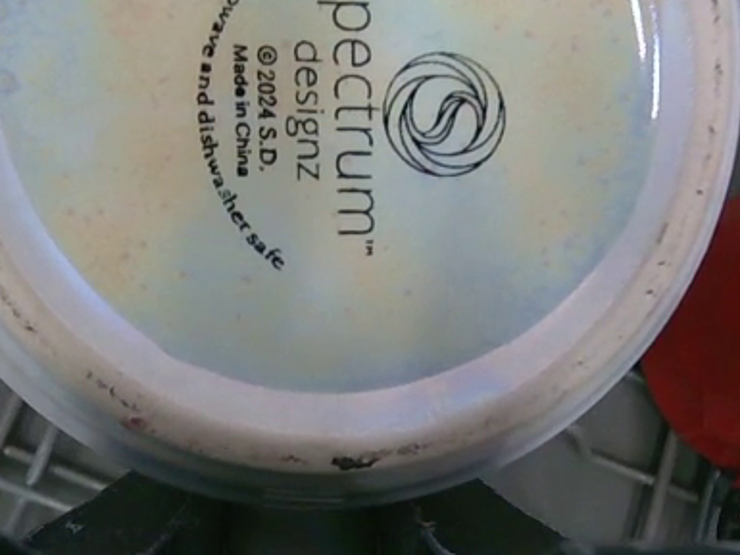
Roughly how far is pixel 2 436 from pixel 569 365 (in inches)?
6.80

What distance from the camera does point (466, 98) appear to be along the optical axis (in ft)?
0.245

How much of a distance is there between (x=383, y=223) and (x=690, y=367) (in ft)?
0.551

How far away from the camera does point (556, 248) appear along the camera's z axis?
79 mm

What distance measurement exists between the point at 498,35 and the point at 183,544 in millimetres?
58

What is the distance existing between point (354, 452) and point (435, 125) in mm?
33

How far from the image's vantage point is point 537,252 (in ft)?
0.258

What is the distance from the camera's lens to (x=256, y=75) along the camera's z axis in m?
0.071

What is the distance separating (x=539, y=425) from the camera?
77 millimetres

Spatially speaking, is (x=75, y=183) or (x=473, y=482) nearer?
(x=75, y=183)

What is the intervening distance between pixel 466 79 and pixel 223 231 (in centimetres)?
2.8

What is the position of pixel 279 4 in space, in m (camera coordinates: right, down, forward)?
(-0.009, -0.026, 0.071)

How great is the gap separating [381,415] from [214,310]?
0.019 metres

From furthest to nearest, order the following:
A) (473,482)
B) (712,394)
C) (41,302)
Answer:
(712,394)
(473,482)
(41,302)

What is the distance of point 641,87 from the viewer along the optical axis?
0.260 ft

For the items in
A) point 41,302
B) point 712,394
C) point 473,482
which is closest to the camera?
point 41,302

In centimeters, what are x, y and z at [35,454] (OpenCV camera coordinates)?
(-9.1, 4.8, 19.8)

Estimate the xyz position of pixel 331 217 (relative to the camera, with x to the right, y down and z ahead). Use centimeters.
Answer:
(-0.4, -0.6, 7.3)

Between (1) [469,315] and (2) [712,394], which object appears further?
(2) [712,394]

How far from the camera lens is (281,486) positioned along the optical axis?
73 millimetres

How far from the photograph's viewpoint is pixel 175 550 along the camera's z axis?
68mm

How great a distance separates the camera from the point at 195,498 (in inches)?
3.37

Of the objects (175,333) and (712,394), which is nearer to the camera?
(175,333)
